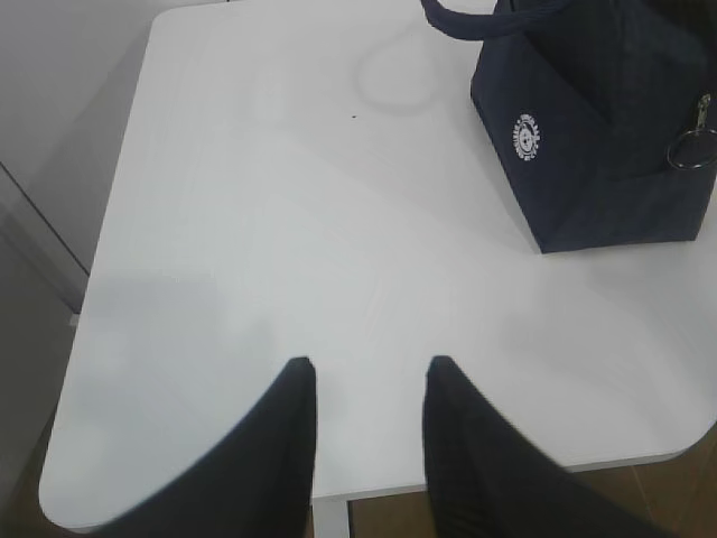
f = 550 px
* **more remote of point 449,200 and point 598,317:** point 449,200
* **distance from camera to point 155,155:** 42.3 centimeters
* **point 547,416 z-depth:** 27.4 centimeters
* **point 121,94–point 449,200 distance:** 38.1 centimeters
